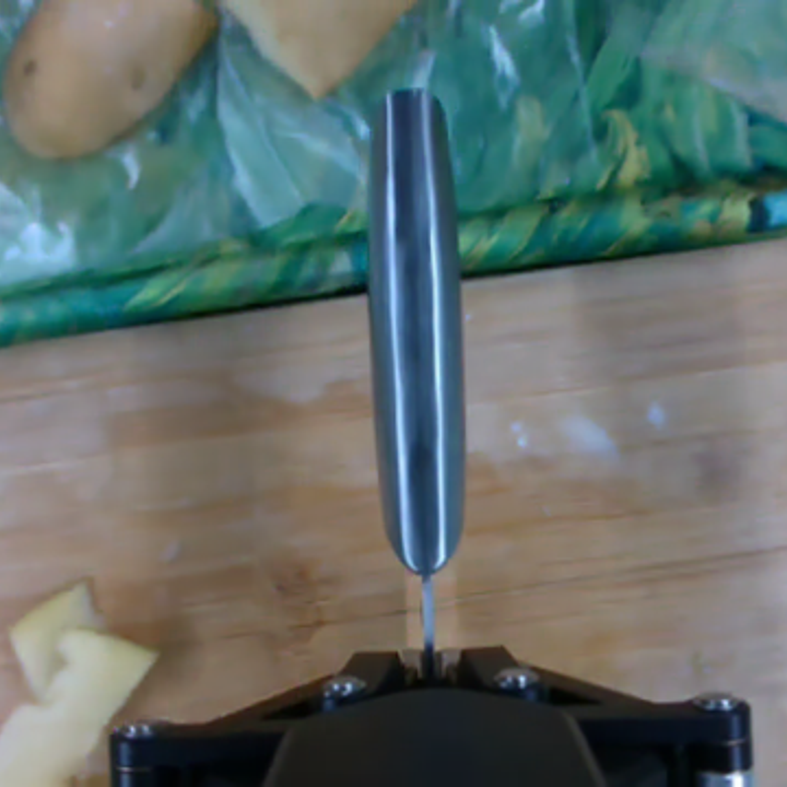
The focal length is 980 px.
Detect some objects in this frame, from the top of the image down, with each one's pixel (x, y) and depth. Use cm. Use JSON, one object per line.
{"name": "brown potato", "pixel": [79, 75], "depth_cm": 30.3}
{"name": "peeled potato piece", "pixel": [36, 637], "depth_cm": 29.2}

